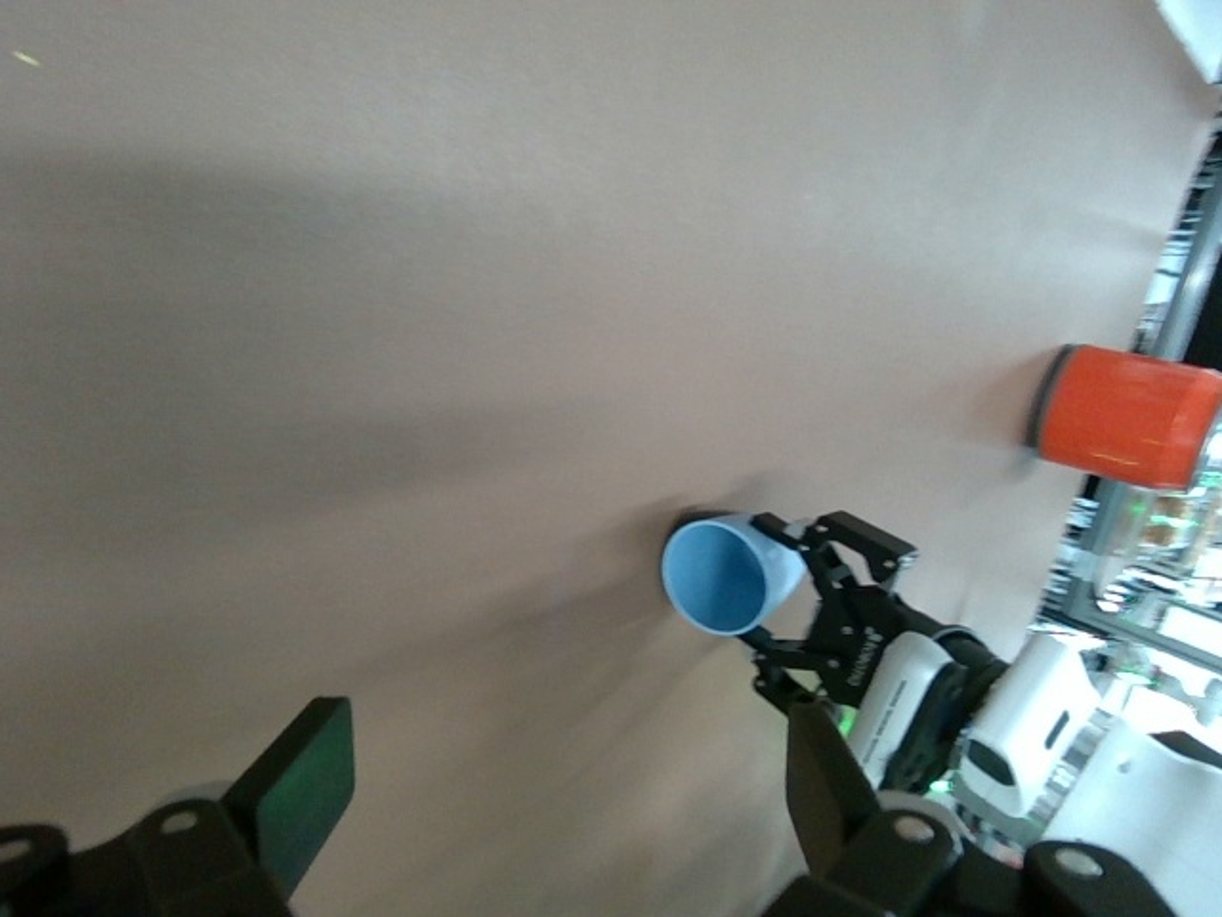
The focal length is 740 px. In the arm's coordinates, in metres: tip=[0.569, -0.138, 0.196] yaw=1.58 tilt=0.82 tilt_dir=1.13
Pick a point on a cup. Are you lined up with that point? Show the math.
Cup: pixel (728, 574)
Spot straight below the gripper: (246, 483)
Error right in the picture: about 0.290 m
Error up in the picture: about -0.160 m
Picture right, in the arm's axes = (cos(yaw), sin(yaw)) = (cos(1.58), sin(1.58)) = (-0.009, 1.000)
Picture up, in the arm's axes = (-sin(yaw), cos(yaw)) = (-1.000, -0.009)
Move = error right * picture right + error up * picture up = 0.290 * (-0.009, 1.000) + (-0.160) * (-1.000, -0.009) = (0.157, 0.291) m
Target = tip + move = (0.569, -0.138) + (0.157, 0.291) = (0.726, 0.153) m
Distance to move = sqrt(0.157^2 + 0.291^2) = 0.331 m
Lined up (within 0.02 m)? 0.331 >= 0.02, so no
